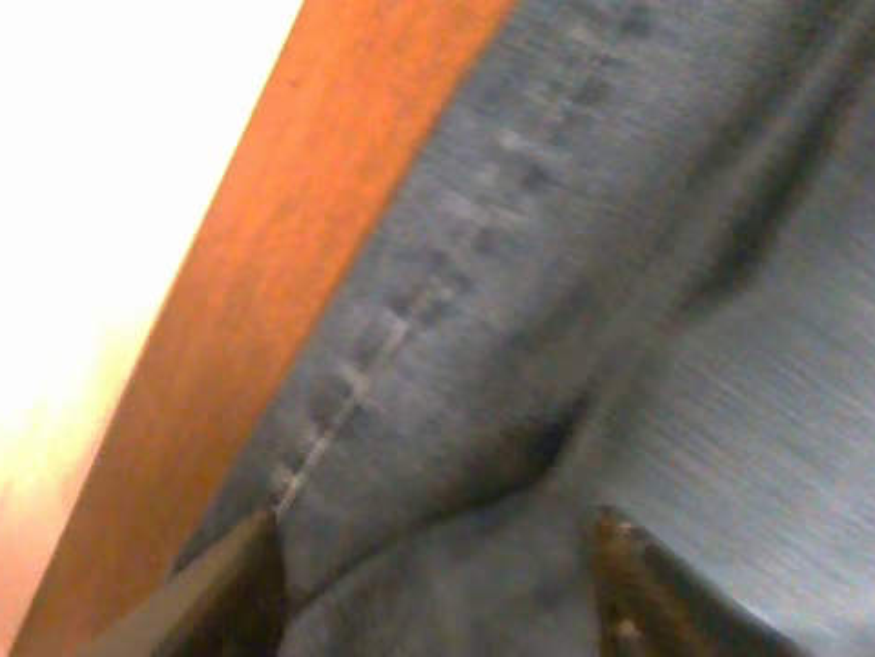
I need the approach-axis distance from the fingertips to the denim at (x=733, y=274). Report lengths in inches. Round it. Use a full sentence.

The axial distance from the jaws to the denim at (x=733, y=274) is 3 in.

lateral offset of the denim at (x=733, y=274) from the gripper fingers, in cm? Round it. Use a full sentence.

The horizontal offset in the image from the tool tip to the denim at (x=733, y=274) is 8 cm right.

